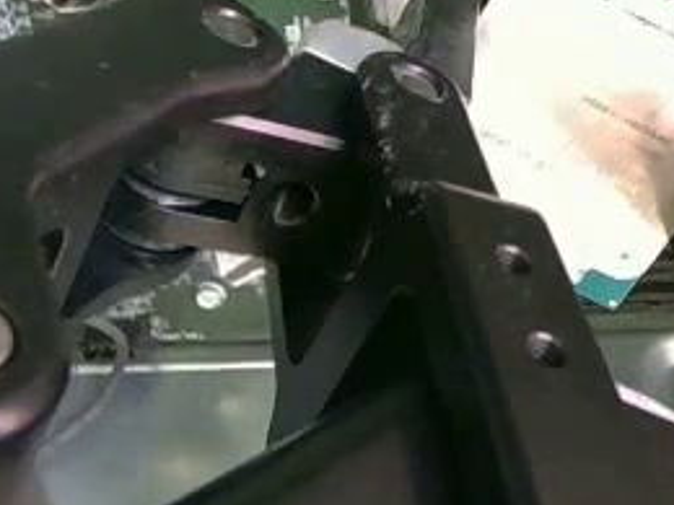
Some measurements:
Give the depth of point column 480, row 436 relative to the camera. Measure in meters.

0.074 meters

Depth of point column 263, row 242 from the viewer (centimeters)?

11.3 centimeters

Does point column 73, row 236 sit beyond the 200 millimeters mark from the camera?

no

